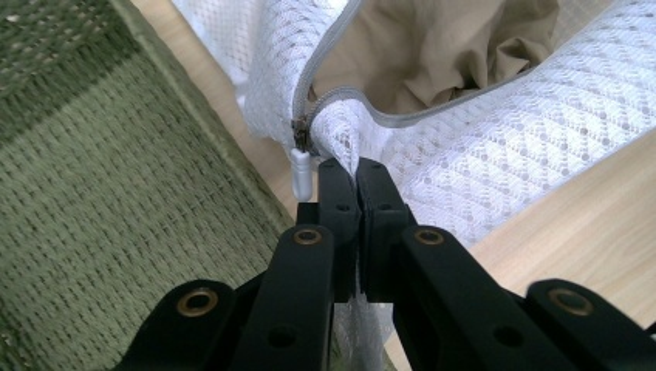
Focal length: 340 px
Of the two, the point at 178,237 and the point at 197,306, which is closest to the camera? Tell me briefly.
The point at 197,306.
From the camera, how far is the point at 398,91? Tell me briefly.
11.9in from the camera.
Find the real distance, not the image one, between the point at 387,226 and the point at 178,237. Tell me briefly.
Roughly 10.6in.
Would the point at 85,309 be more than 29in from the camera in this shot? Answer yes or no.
no
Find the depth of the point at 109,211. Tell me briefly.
About 12.0in.
